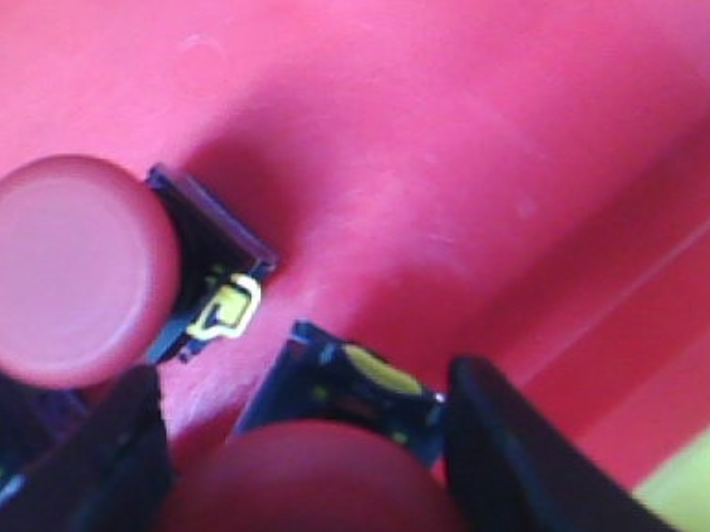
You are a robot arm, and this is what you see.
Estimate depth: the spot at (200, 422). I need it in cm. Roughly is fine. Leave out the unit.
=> 22
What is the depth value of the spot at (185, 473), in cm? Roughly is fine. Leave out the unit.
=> 10
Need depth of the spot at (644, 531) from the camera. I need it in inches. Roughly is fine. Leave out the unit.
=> 3
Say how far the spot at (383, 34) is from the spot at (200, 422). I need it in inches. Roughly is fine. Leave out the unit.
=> 4
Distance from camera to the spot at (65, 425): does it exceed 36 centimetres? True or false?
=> false
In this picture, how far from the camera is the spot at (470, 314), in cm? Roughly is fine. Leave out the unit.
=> 22
